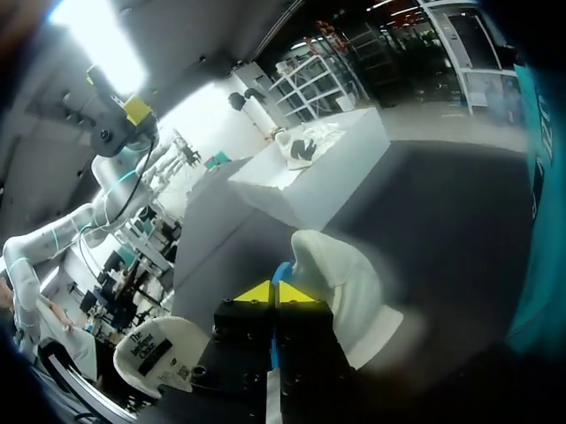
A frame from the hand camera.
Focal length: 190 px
Q1. Estimate the camera's range to the point at 333,105. (Unit: m)
A1. 3.45 m

Q2. Say the depth of the point at 118,237. (Unit: m)
A2. 1.52 m

Q3. the depth at the point at 286,83? (Unit: m)
A3. 3.84 m

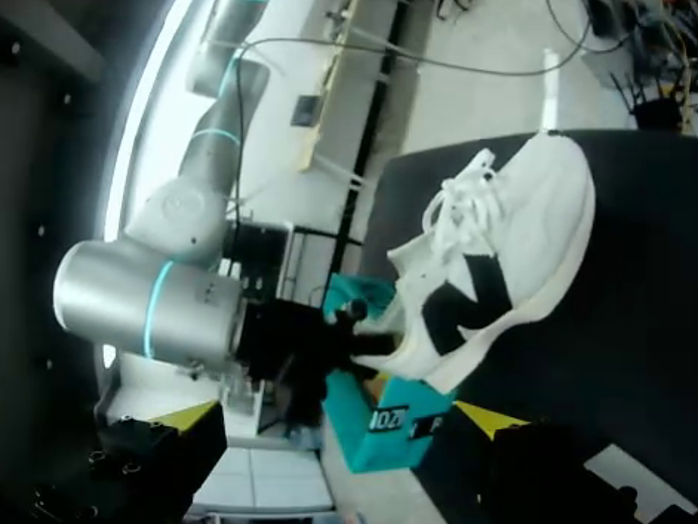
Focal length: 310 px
Q4. Estimate the camera's range to the point at 301,242. (Unit: m)
A4. 3.28 m

Q5. Say the depth of the point at 245,258. (Unit: m)
A5. 2.75 m

Q6. the depth at the point at 377,467? (Unit: m)
A6. 0.50 m

